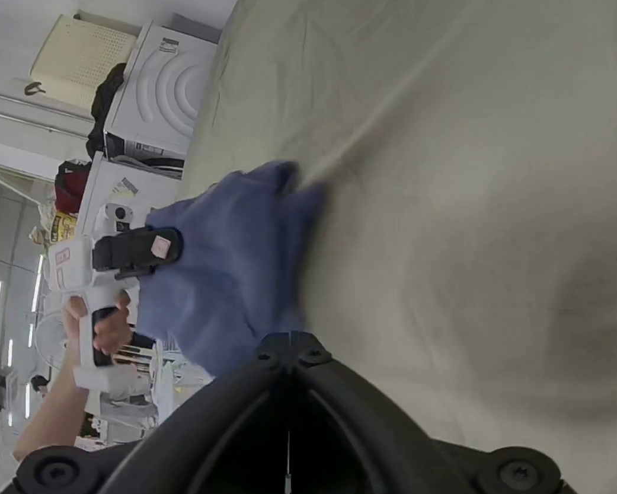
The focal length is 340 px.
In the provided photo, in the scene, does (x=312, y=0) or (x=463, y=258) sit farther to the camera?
(x=312, y=0)

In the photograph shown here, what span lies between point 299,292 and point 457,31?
0.190 meters

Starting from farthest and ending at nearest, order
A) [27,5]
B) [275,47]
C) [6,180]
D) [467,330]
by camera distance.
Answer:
[6,180], [27,5], [275,47], [467,330]

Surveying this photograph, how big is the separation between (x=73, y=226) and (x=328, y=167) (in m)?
1.202

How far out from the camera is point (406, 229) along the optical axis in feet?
0.511

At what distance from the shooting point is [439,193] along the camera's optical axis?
0.140 metres

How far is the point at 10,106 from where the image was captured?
1.462 meters

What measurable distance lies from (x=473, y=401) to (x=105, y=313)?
0.353m

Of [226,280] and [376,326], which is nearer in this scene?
[376,326]

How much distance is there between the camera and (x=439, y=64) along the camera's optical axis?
0.143m

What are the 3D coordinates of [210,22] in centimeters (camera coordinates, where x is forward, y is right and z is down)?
(129.4, -46.1, -104.3)

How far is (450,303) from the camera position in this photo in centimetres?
12.8

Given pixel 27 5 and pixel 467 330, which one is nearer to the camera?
pixel 467 330

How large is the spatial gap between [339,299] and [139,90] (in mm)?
1310

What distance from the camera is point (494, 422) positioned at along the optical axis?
3.92 inches

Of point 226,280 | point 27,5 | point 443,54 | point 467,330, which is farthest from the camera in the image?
point 27,5

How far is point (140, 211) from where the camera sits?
111.4 cm

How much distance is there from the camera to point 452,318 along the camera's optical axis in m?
0.126

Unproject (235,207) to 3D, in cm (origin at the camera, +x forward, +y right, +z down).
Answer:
(23.5, -5.3, -2.8)

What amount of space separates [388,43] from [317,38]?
12.6 cm

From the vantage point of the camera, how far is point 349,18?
0.228 metres

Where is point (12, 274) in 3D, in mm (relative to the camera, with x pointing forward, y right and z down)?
(4418, -5166, 727)

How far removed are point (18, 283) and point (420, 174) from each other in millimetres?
6762
